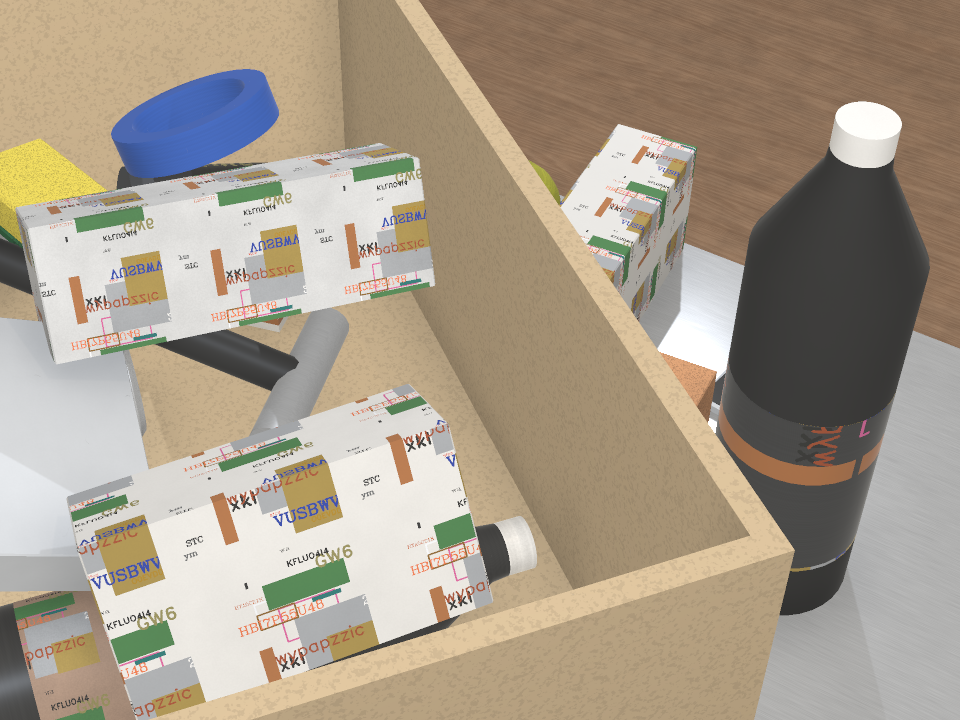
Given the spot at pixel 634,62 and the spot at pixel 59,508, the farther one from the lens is the spot at pixel 634,62.
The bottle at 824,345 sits 769 mm from the camera.
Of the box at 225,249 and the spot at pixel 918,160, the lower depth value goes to the box at 225,249.
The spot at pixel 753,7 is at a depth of 3139 mm.
